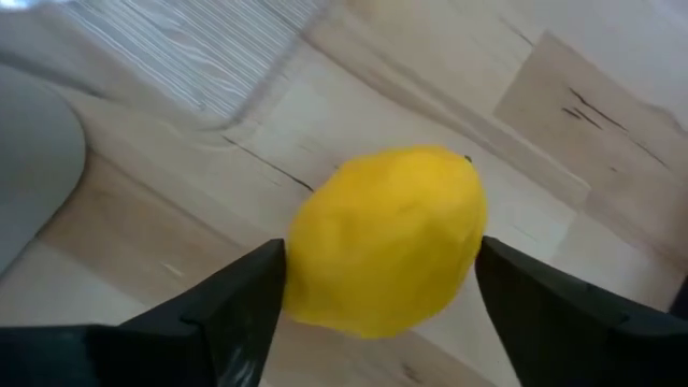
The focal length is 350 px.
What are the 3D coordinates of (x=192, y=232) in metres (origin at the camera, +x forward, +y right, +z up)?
(0.121, -0.054, -0.013)

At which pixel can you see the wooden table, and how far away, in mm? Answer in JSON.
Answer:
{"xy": [602, 140], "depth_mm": 138}

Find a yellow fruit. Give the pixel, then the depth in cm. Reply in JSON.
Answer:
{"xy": [388, 242], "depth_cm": 8.8}

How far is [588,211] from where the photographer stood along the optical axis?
13.6cm

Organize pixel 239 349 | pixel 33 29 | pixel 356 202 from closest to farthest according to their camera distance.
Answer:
pixel 239 349
pixel 356 202
pixel 33 29

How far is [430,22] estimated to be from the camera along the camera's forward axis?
0.437 feet

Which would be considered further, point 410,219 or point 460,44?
point 460,44

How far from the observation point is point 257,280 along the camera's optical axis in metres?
0.082

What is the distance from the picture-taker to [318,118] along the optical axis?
0.418ft

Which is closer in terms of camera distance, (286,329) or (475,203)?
(475,203)

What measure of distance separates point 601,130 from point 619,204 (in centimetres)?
3.0

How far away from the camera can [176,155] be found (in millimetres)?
121

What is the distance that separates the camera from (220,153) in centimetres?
12.3

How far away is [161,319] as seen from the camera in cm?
6.0

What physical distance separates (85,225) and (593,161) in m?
0.189

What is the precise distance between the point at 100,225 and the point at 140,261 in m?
0.018

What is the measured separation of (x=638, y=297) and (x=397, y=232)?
11.7 cm

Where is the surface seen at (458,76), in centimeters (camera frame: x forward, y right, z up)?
(13.3, 4.2, 4.5)

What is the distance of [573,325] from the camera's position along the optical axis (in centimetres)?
6.6
